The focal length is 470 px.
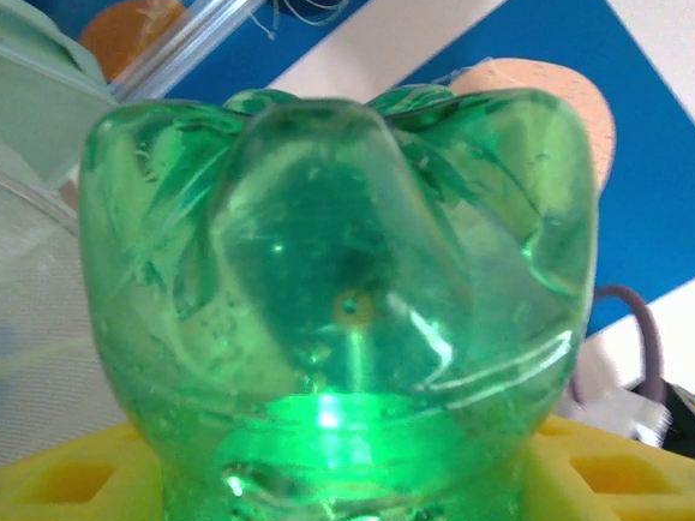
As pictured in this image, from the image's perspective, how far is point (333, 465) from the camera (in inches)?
2.44

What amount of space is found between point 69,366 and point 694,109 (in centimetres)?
68.4

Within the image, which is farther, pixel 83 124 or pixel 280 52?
pixel 280 52

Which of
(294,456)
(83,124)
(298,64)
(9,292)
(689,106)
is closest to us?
(294,456)

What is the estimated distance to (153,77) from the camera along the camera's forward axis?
684mm

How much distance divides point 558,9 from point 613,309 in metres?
0.38

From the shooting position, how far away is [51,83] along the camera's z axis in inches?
17.36

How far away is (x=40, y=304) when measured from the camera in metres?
0.28

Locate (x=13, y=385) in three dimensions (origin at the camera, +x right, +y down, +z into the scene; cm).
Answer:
(-20.8, 7.8, 28.8)

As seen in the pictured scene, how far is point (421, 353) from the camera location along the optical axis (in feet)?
0.21

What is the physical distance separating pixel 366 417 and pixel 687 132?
662mm

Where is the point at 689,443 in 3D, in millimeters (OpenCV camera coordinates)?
(139, 74, 193)

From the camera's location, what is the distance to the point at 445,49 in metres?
0.61

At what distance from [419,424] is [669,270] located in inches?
25.40

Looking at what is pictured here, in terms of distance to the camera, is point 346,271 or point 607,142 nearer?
point 346,271

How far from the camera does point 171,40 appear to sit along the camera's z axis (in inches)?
25.92

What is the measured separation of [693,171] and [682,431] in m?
0.49

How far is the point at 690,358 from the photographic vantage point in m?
0.59

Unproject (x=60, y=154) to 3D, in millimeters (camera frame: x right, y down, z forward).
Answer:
(-327, -121, 526)

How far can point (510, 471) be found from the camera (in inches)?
2.64

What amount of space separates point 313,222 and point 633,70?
2.129 feet

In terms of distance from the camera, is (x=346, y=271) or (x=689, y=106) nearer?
(x=346, y=271)

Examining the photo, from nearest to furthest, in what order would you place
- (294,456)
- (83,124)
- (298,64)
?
(294,456) → (83,124) → (298,64)
